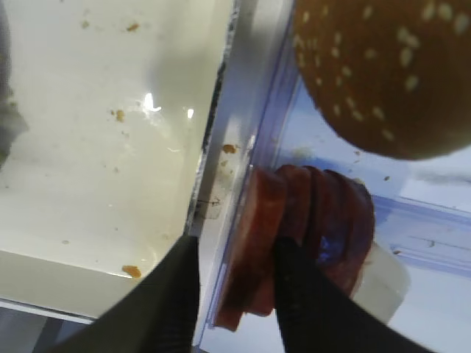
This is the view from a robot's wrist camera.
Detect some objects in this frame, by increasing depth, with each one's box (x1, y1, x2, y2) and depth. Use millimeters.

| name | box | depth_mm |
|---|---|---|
| sesame seed bun | [292, 0, 471, 160] | 70 |
| white tray | [0, 0, 233, 318] | 164 |
| clear plastic container | [202, 15, 471, 352] | 185 |
| white tray | [198, 0, 471, 353] | 186 |

